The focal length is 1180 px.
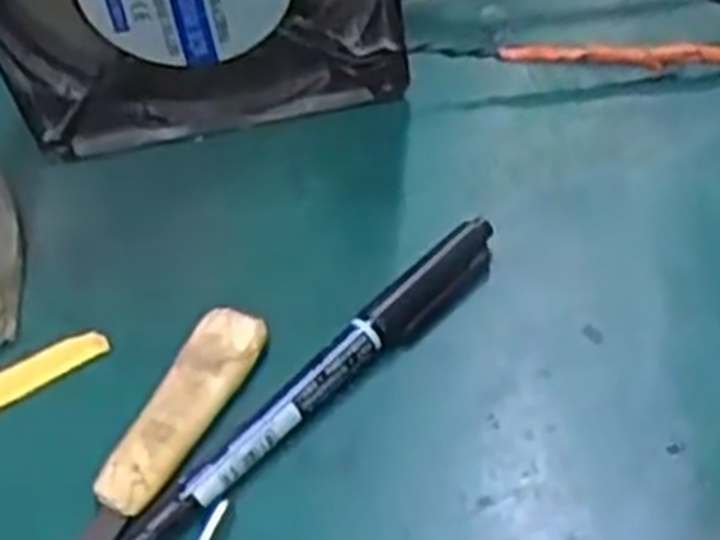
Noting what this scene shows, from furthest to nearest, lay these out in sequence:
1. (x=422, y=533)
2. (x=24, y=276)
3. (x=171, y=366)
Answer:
(x=24, y=276)
(x=171, y=366)
(x=422, y=533)

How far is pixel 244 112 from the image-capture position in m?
0.387

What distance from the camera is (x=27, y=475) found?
31.2cm

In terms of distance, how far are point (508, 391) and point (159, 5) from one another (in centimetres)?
14.8

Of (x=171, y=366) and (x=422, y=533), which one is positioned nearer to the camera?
(x=422, y=533)

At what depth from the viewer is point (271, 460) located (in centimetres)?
30.2

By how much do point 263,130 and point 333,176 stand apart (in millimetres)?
30

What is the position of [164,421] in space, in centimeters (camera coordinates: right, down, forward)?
(-5.0, 3.9, 30.9)

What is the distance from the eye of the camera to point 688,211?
34.5 cm

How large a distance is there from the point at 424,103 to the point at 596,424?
0.128 metres

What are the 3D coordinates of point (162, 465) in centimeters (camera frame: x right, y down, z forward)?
(-5.0, 5.0, 30.3)

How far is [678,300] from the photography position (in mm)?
326

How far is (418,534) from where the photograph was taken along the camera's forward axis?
28.8 cm

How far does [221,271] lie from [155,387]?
0.042m

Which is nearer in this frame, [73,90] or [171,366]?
[171,366]

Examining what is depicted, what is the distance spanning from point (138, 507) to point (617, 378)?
0.128 meters

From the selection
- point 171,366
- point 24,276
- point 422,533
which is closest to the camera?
point 422,533

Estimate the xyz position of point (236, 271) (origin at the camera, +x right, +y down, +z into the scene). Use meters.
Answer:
(-0.035, 0.000, 0.342)

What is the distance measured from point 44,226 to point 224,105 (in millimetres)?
70

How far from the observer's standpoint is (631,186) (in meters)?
0.354

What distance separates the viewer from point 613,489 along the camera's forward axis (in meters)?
0.290

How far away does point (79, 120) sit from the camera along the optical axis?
38.0 cm

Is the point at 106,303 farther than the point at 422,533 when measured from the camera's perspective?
Yes
